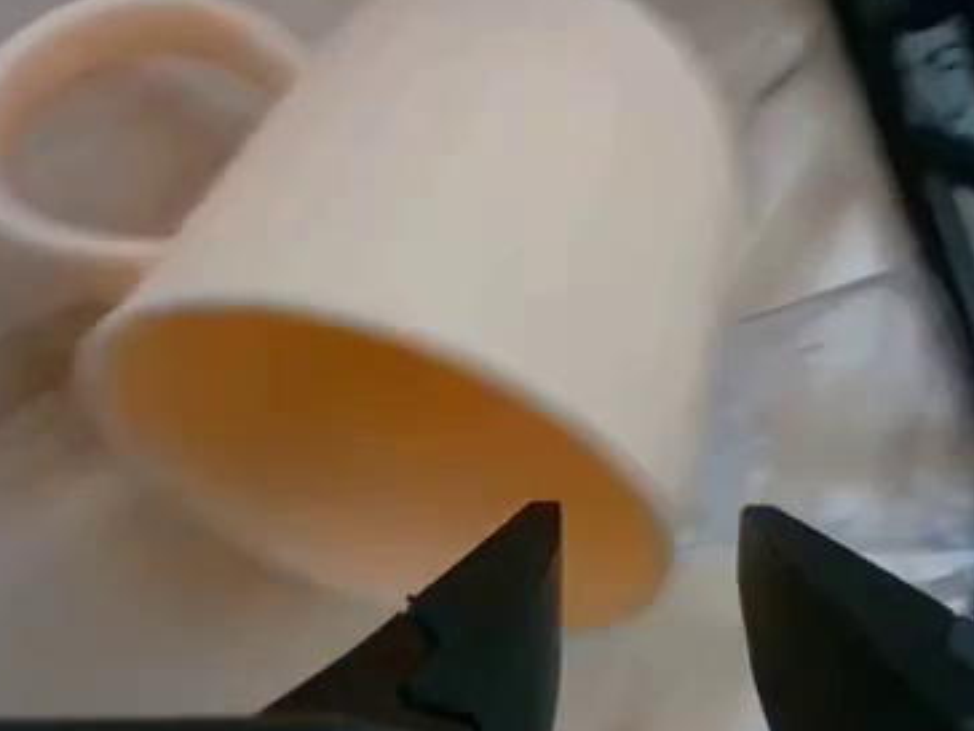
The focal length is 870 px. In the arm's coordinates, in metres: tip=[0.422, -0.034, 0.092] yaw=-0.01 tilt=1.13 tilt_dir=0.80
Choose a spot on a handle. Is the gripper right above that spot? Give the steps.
Handle: pixel (135, 20)
Going straight down, the gripper lands at: (290, 587)
Gap right in the picture: about -0.046 m
Gap up in the picture: about 0.086 m
Picture right, in the arm's axes = (cos(yaw), sin(yaw)) = (cos(-0.01), sin(-0.01)) = (1.000, -0.010)
Picture up, in the arm's axes = (-sin(yaw), cos(yaw)) = (0.010, 1.000)
Move = gap right * picture right + gap up * picture up = -0.046 * (1.000, -0.010) + 0.086 * (0.010, 1.000) = (-0.045, 0.086) m
Target = tip + move = (0.422, -0.034) + (-0.045, 0.086) = (0.377, 0.052) m
Distance to move = sqrt((-0.045)^2 + 0.086^2) = 0.097 m
Lined up (within 0.02 m)? 0.097 >= 0.02, so no
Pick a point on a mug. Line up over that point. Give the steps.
Mug: pixel (474, 218)
Going straight down, the gripper lands at: (290, 587)
Gap right in the picture: about -0.026 m (as if seen from straight overhead; perspective puts the point's pixel right of the landing spot)
Gap up in the picture: about 0.036 m
Picture right, in the arm's axes = (cos(yaw), sin(yaw)) = (cos(-0.01), sin(-0.01)) = (1.000, -0.010)
Picture up, in the arm's axes = (-sin(yaw), cos(yaw)) = (0.010, 1.000)
Move = gap right * picture right + gap up * picture up = -0.026 * (1.000, -0.010) + 0.036 * (0.010, 1.000) = (-0.026, 0.036) m
Target = tip + move = (0.422, -0.034) + (-0.026, 0.036) = (0.396, 0.002) m
Distance to move = sqrt((-0.026)^2 + 0.036^2) = 0.044 m
Lined up before the move (within 0.02 m)? 0.044 >= 0.02, so no
